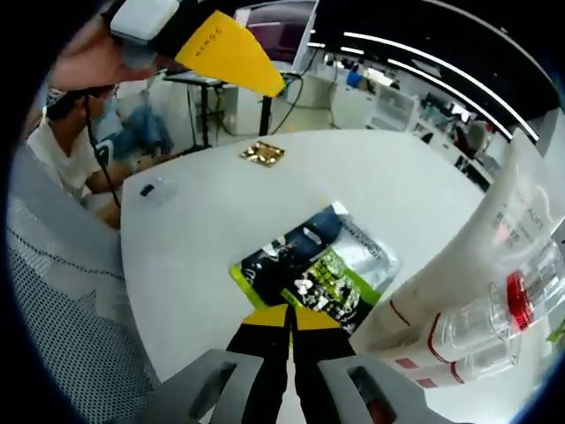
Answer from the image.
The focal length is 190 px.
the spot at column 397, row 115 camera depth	1403 millimeters.
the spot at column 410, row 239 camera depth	234 millimeters.
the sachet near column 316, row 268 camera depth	174 millimeters.
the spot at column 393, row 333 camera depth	135 millimeters.
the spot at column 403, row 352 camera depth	82 millimeters.
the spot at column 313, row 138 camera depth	391 millimeters.
